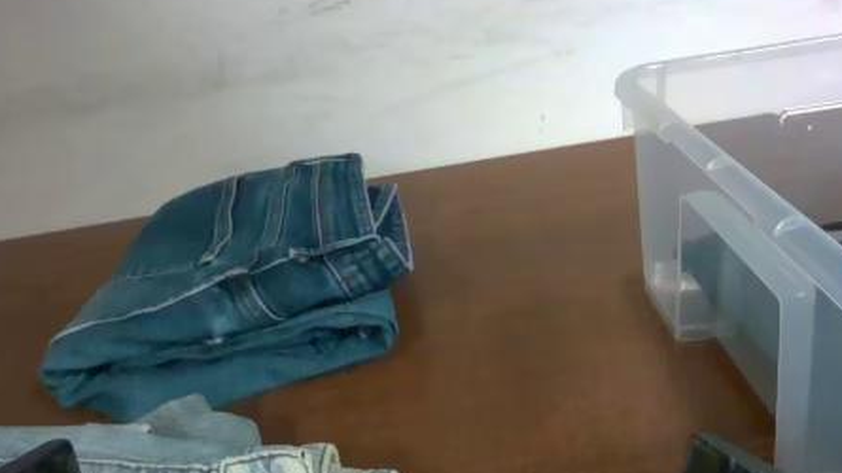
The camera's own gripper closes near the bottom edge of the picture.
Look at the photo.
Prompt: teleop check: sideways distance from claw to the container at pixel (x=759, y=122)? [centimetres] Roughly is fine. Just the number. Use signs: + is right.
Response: +22

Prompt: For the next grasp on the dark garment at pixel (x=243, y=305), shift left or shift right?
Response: left

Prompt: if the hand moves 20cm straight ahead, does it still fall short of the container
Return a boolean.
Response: True

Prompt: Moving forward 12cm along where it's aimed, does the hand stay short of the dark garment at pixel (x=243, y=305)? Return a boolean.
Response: True

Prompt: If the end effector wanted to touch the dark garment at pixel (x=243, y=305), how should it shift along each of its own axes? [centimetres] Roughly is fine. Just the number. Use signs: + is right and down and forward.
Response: -9, +12, +25

